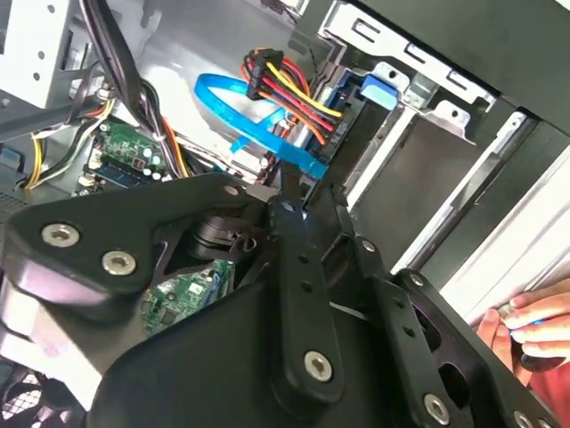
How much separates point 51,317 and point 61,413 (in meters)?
0.33

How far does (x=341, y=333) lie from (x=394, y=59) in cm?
12.6

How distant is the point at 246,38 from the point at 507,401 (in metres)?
0.30

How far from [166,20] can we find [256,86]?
17.6 centimetres

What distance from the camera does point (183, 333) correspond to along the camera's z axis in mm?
69

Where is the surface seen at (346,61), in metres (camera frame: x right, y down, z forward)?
(0.032, -0.078, 0.182)

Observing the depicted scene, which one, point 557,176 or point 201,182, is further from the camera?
point 557,176

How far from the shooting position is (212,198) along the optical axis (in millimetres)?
106

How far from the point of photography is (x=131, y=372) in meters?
0.06

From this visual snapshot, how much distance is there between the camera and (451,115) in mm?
167

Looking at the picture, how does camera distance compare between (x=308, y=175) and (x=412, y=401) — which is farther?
(x=308, y=175)

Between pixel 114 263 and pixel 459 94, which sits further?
pixel 459 94

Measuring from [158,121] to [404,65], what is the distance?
17.2 centimetres

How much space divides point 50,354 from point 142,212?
0.04m

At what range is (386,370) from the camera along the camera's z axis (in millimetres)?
78

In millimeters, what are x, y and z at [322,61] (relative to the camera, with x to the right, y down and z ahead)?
(30, -115, 270)

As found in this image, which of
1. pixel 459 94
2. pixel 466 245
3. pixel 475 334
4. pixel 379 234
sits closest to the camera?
pixel 475 334

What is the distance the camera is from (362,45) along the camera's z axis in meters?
0.15

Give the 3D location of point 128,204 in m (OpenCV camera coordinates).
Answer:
(-0.038, -0.002, 0.087)

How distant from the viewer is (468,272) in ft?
1.29

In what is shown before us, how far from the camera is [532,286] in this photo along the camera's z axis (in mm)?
402

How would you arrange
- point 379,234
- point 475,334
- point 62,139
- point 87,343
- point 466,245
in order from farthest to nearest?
1. point 62,139
2. point 379,234
3. point 466,245
4. point 475,334
5. point 87,343

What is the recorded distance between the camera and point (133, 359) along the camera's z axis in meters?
0.06
